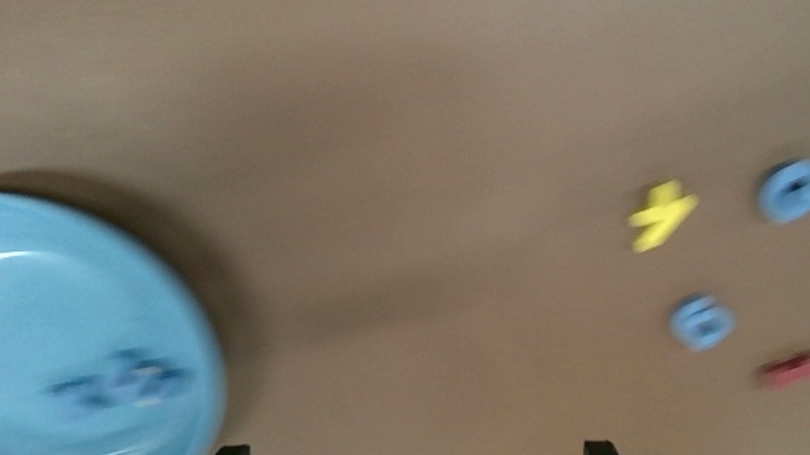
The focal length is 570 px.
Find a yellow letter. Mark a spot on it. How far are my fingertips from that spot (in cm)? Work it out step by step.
Where the fingertips would meet: at (418, 452), depth ≈ 16.4 cm
Yellow letter: at (662, 212), depth ≈ 29.8 cm
Forward = object depth - fingertip depth = 29.8 - 16.4 = 13.4 cm
Right of the fingertips ≈ 12.0 cm
Down from the fingertips ≈ -7.8 cm
Distance = √(forward² + right² + down²) = √(13.4² + 12.0² + (-7.8)²) = 19.6 cm
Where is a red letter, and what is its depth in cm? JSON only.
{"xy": [790, 367], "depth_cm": 34.5}
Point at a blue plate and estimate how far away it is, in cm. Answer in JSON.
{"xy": [47, 260], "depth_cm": 29.2}
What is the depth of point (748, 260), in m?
0.320
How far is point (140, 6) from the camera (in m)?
0.253
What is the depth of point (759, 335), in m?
0.340
